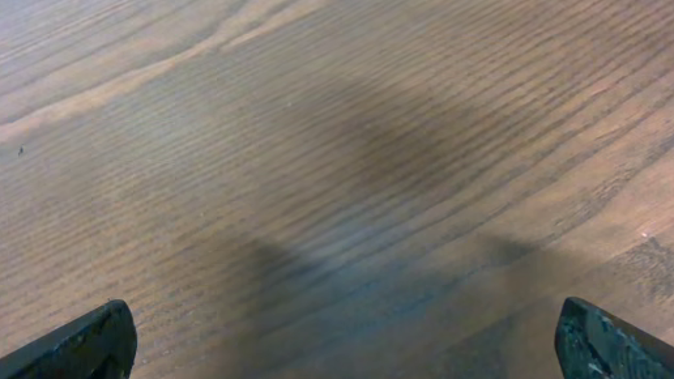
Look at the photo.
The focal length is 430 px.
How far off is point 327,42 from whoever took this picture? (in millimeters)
218 mm.
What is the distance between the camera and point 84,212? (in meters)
0.191 m.
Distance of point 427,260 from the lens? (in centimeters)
15.2 cm.
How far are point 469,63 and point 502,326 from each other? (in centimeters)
11.7 cm.
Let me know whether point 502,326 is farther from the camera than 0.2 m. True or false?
False.
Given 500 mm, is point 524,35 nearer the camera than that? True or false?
True.
